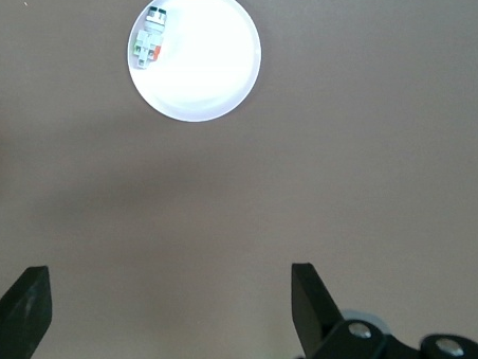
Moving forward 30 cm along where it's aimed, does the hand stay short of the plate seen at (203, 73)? yes
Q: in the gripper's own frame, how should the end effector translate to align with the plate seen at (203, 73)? right: 2.2 cm, up: 8.1 cm
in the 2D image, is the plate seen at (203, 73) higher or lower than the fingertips higher
